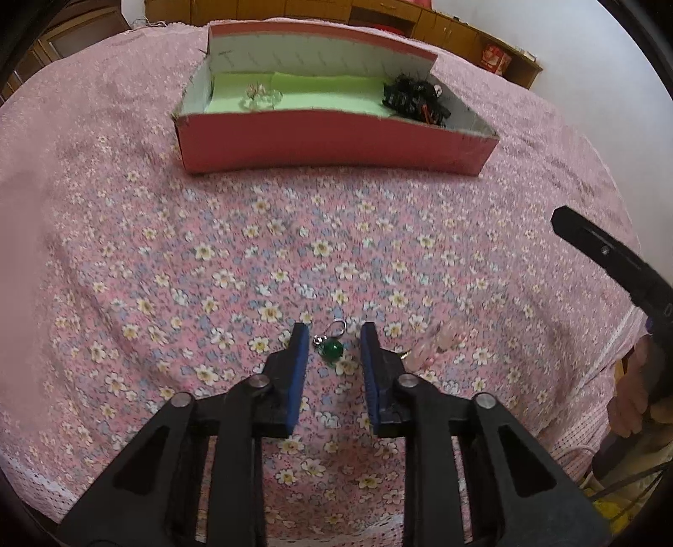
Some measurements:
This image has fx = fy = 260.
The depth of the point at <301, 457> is 9.3 centimeters.
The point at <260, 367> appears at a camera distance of 11.1 centimeters.
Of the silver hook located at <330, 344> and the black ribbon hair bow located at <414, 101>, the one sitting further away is the black ribbon hair bow.
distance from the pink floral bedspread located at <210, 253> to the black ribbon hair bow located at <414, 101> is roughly 25.1 centimeters
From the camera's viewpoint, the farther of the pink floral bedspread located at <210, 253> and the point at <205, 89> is the point at <205, 89>.
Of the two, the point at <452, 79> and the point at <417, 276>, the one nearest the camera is the point at <417, 276>.
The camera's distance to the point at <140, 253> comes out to 12.0 centimeters.
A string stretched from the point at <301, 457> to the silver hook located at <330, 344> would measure 5.7 centimeters.
